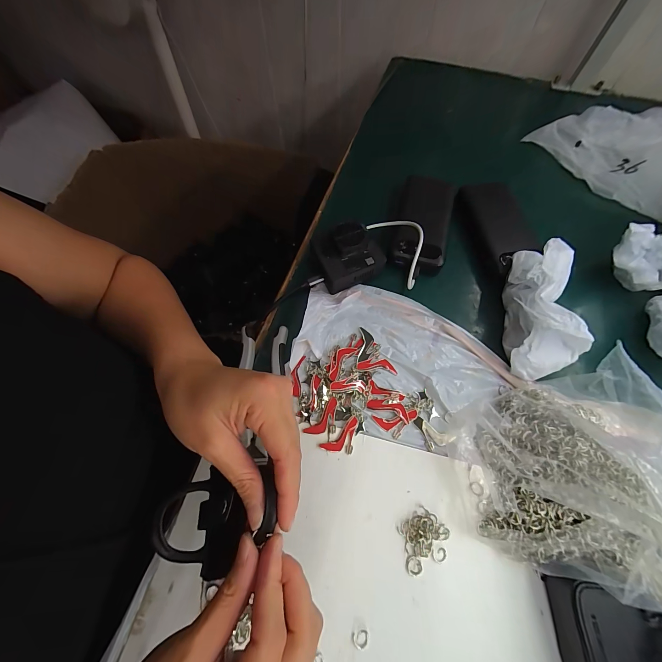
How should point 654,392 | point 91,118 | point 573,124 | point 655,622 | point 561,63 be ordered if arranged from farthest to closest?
point 91,118 → point 561,63 → point 573,124 → point 654,392 → point 655,622

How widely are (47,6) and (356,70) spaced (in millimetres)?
856

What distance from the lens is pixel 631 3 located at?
1.439 ft

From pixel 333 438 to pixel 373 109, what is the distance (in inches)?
29.56

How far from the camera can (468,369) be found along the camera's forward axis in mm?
325

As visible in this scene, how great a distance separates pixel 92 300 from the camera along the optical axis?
0.791 feet

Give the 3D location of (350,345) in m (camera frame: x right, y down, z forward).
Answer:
(0.023, 0.017, 0.338)

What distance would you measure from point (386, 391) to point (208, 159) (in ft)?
2.955

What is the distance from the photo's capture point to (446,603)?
24.0cm

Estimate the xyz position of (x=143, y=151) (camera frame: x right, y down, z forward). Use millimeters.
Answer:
(-567, -540, 853)

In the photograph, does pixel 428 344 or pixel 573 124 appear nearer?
pixel 428 344

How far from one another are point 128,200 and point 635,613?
4.369 feet

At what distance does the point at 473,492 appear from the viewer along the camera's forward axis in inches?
10.66

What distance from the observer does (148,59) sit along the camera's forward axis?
28.98 inches

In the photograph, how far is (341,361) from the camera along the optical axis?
323 mm

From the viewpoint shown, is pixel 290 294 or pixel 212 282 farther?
pixel 212 282

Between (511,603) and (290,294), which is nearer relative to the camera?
(511,603)

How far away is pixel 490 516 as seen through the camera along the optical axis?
259 millimetres

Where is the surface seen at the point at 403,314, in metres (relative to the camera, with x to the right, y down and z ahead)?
(0.089, -0.021, 0.348)

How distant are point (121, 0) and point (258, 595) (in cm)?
89.1

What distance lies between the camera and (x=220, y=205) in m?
0.930

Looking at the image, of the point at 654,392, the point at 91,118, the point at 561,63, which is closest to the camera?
the point at 654,392

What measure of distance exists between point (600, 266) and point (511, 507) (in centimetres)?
35.4
